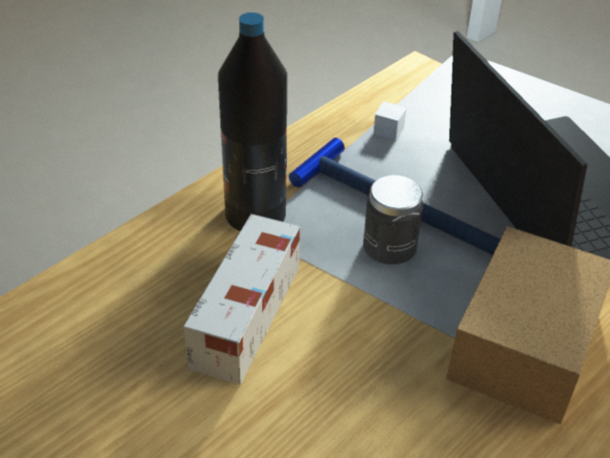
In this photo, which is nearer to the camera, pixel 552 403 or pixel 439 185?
pixel 552 403

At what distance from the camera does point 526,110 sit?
1.081 metres

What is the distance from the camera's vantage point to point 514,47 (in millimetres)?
3047

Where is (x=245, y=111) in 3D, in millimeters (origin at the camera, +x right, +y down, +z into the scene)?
(-74, -146, 1060)

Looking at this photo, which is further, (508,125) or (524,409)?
(508,125)

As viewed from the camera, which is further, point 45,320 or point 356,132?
point 356,132

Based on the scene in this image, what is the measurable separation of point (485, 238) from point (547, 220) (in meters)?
0.090

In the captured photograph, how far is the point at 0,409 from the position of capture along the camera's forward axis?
0.973 meters

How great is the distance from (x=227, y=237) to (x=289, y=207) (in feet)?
0.352

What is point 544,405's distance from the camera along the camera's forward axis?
38.07 inches

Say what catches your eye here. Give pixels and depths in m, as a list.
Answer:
- laptop [528, 157]: 1.115 m
- hammer [363, 184]: 1.252 m

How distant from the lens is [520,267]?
1.030 m

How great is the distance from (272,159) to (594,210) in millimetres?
480

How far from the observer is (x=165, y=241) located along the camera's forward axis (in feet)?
3.887

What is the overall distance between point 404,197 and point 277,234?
172mm

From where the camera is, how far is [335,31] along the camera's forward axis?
122.16 inches

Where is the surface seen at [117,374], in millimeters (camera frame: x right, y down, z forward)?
(-223, 173, 1014)

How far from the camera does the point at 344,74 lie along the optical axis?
9.469 ft
